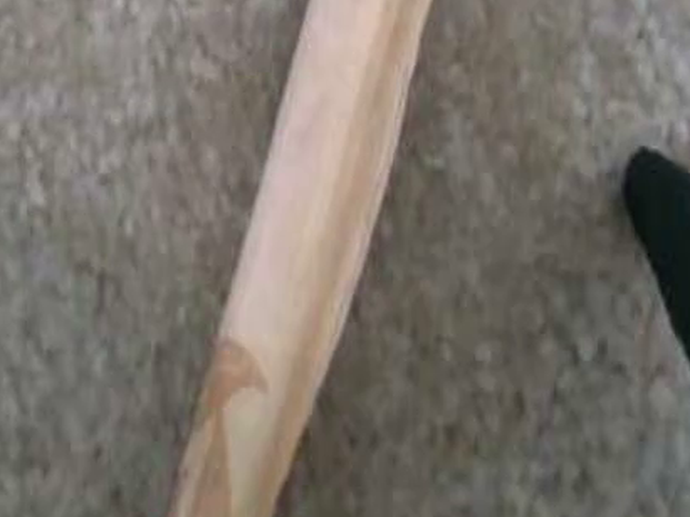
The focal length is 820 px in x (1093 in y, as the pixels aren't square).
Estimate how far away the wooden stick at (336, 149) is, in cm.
11.8
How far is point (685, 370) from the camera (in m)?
0.116
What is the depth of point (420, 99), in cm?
12.5
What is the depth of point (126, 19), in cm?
13.2
